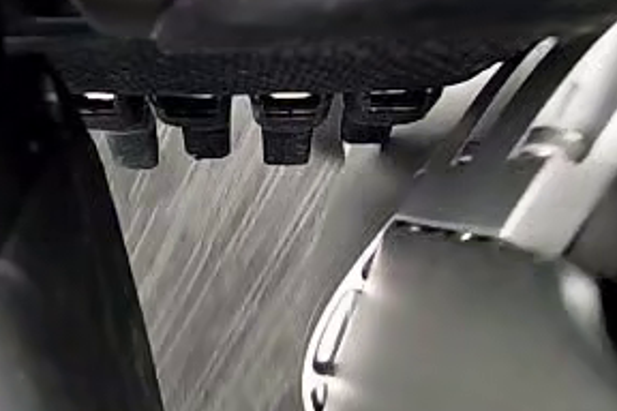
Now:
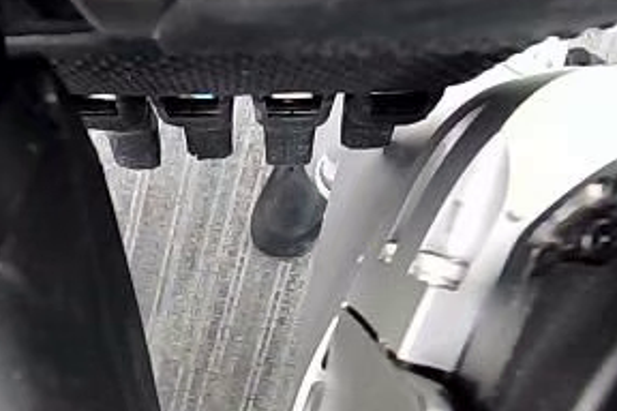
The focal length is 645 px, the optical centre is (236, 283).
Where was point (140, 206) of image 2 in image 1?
hidden
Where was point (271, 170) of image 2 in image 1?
hidden
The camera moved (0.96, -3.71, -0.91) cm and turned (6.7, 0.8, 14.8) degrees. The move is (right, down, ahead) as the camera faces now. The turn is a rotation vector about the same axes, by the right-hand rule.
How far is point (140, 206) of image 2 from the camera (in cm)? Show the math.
Match in image 1: hidden, so can't triangulate
Depth by eye ≈ 63.7 cm
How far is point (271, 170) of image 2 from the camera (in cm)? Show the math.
Match in image 1: hidden, so can't triangulate
Depth by eye ≈ 61.0 cm
